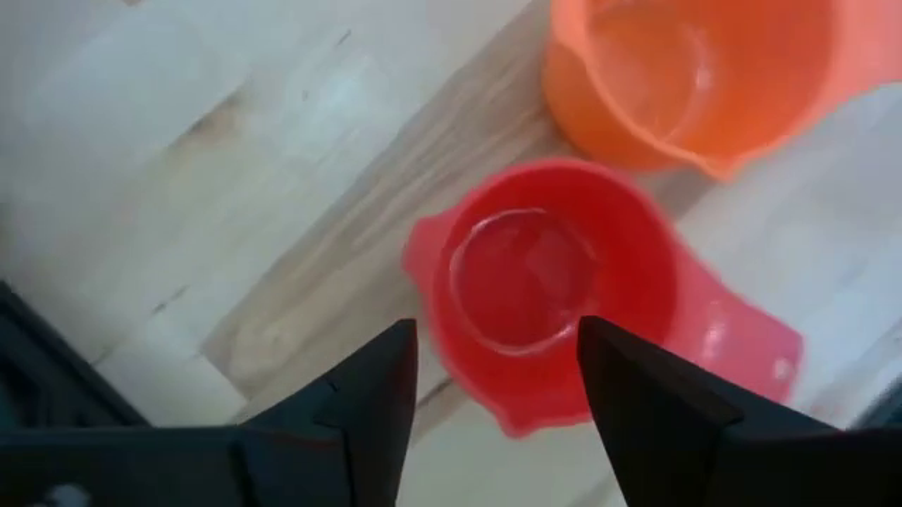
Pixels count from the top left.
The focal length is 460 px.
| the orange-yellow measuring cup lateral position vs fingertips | Right by 88 millimeters. |
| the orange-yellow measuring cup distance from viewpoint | 189 millimeters. |
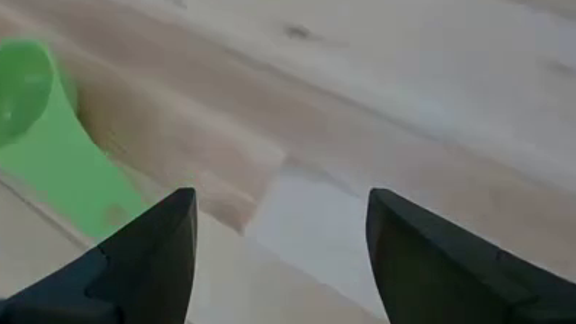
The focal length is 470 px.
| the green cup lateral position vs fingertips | Left by 142 millimeters. |
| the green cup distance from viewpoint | 268 millimeters. |
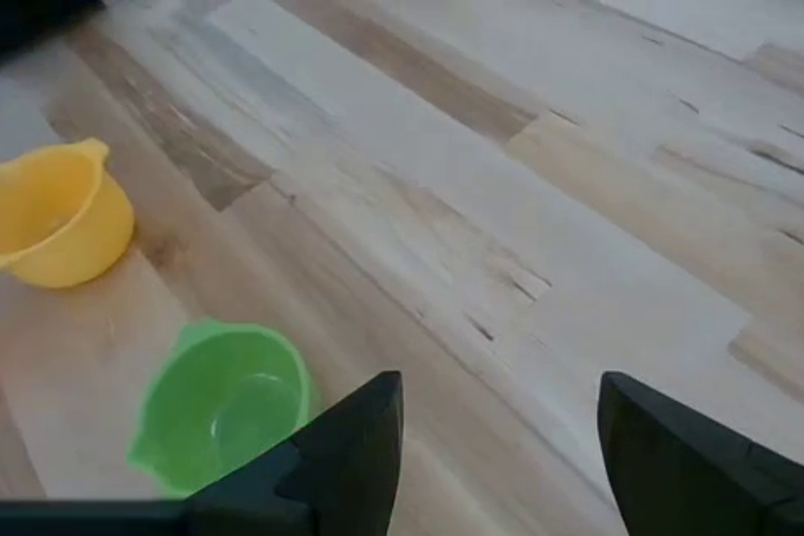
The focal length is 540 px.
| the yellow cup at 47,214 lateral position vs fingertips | Left by 232 millimeters. |
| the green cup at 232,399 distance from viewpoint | 228 millimeters. |
